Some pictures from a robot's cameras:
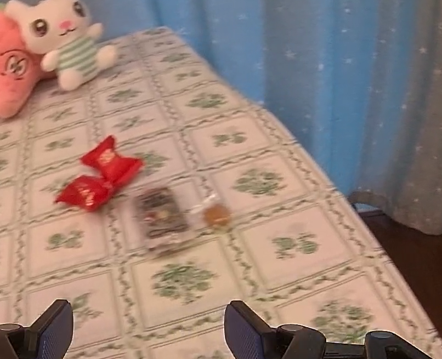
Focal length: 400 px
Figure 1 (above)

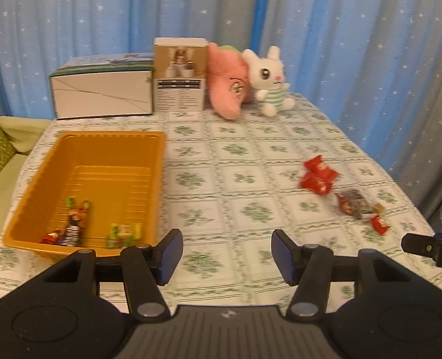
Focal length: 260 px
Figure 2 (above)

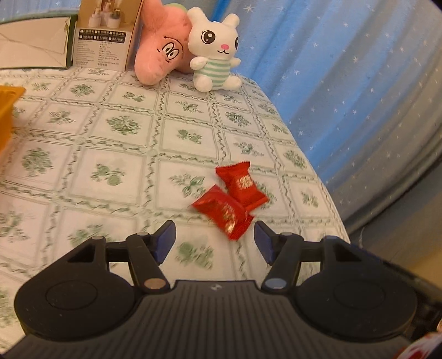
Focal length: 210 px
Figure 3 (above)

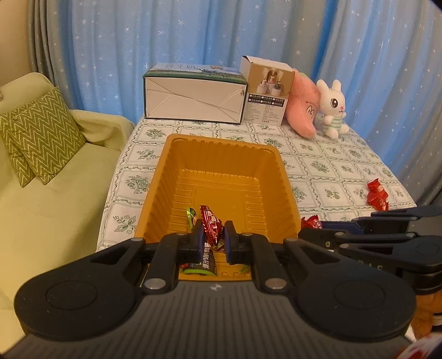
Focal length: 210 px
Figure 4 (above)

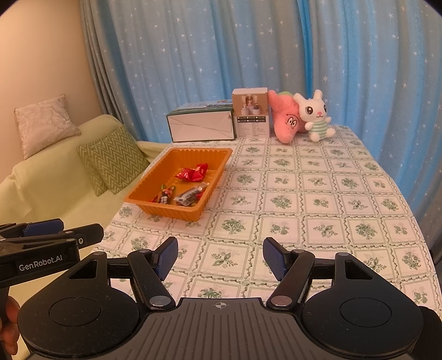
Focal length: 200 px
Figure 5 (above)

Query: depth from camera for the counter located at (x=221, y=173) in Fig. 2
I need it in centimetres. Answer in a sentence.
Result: From the lens, the counter located at (x=221, y=173) in Fig. 2 is about 49.8 cm away.
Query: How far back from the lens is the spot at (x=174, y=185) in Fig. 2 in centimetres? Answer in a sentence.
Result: The depth of the spot at (x=174, y=185) in Fig. 2 is 46.3 cm.
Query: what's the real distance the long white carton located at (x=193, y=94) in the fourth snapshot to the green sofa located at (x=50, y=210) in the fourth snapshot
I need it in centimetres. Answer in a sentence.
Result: The distance of the long white carton located at (x=193, y=94) in the fourth snapshot from the green sofa located at (x=50, y=210) in the fourth snapshot is about 72.1 cm.
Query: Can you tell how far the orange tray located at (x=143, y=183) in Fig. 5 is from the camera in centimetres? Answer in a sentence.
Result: Relative to the camera, the orange tray located at (x=143, y=183) in Fig. 5 sits at a depth of 53.8 cm.
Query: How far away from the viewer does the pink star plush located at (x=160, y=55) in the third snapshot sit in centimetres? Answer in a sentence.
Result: The camera sees the pink star plush located at (x=160, y=55) in the third snapshot at a depth of 34.7 cm.
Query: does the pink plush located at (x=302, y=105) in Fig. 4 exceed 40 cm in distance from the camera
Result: Yes
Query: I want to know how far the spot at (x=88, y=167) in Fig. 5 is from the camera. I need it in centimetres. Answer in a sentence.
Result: From where the picture was taken, the spot at (x=88, y=167) in Fig. 5 is about 119.3 cm away.
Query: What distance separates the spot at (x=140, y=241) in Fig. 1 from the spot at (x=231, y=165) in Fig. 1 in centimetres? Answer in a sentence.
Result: The straight-line distance between the spot at (x=140, y=241) in Fig. 1 and the spot at (x=231, y=165) in Fig. 1 is 13.3 cm.
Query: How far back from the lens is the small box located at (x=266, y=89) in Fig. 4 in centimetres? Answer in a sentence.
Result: The depth of the small box located at (x=266, y=89) in Fig. 4 is 52.7 cm.
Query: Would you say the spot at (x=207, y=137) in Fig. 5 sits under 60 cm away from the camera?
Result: No
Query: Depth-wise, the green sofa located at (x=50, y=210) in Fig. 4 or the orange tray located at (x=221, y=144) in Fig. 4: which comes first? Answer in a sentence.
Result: Measured from the camera, the closer of the green sofa located at (x=50, y=210) in Fig. 4 and the orange tray located at (x=221, y=144) in Fig. 4 is the orange tray.
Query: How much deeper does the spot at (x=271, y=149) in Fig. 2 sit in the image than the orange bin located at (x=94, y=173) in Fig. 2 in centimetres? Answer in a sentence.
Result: The spot at (x=271, y=149) in Fig. 2 is farther from the camera than the orange bin located at (x=94, y=173) in Fig. 2 by 11.9 cm.
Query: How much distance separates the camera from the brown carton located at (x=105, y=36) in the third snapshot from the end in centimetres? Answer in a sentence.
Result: The estimated depth of the brown carton located at (x=105, y=36) in the third snapshot from the end from the camera is 30.4 cm.
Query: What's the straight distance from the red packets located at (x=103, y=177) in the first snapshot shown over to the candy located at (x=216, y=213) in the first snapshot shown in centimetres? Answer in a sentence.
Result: The distance separating the red packets located at (x=103, y=177) in the first snapshot shown and the candy located at (x=216, y=213) in the first snapshot shown is roughly 14.2 cm.
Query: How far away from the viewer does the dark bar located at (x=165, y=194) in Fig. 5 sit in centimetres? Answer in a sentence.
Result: The dark bar located at (x=165, y=194) in Fig. 5 sits 53.6 cm from the camera.
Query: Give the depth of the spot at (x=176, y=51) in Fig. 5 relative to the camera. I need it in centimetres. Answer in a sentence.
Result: In camera coordinates, the spot at (x=176, y=51) in Fig. 5 has a depth of 98.0 cm.
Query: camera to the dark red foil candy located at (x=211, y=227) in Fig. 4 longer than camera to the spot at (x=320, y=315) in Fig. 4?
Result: Yes
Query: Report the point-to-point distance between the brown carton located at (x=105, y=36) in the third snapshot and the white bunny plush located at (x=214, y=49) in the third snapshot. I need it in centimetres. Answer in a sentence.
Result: Measured in 3D, the distance from the brown carton located at (x=105, y=36) in the third snapshot to the white bunny plush located at (x=214, y=49) in the third snapshot is 23.1 cm.
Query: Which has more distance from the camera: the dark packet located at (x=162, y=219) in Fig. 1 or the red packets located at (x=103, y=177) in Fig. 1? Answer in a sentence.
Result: Between the red packets located at (x=103, y=177) in Fig. 1 and the dark packet located at (x=162, y=219) in Fig. 1, the more distant from the lens is the red packets.
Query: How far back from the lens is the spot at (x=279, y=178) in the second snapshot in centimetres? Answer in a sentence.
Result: Seen from the camera, the spot at (x=279, y=178) in the second snapshot lies at a depth of 50.4 cm.
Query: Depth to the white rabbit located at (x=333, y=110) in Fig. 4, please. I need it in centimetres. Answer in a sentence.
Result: The white rabbit located at (x=333, y=110) in Fig. 4 lies at roughly 54.8 cm from the camera.
